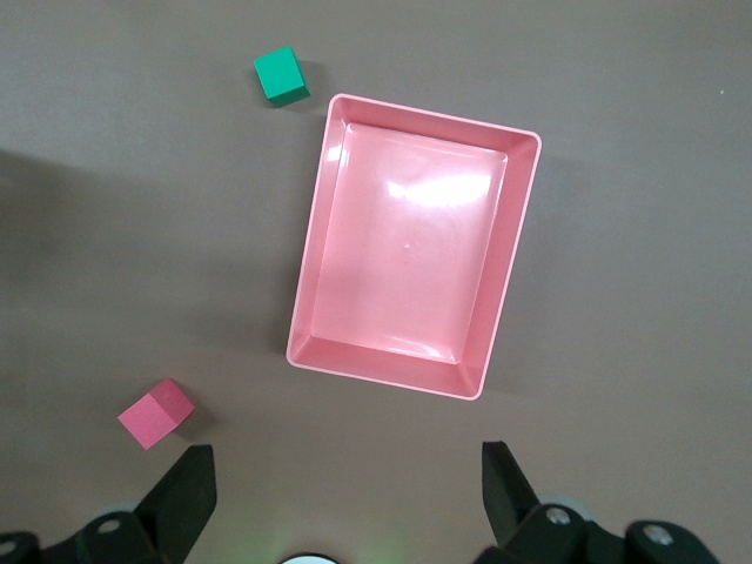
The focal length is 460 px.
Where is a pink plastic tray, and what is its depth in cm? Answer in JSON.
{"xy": [421, 194], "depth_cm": 61.0}
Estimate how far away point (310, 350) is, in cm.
59.7
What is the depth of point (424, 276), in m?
0.627
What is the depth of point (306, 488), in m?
0.684
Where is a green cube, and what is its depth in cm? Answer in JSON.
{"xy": [280, 73], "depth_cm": 54.4}
